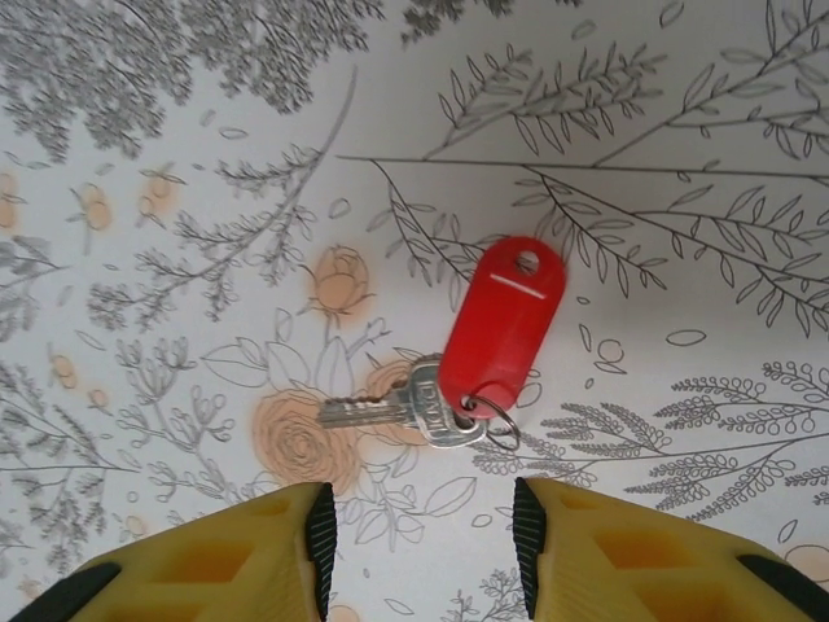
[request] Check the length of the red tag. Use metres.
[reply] ~0.049 m
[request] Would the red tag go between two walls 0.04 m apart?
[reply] yep
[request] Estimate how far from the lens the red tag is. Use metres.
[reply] ~0.123 m
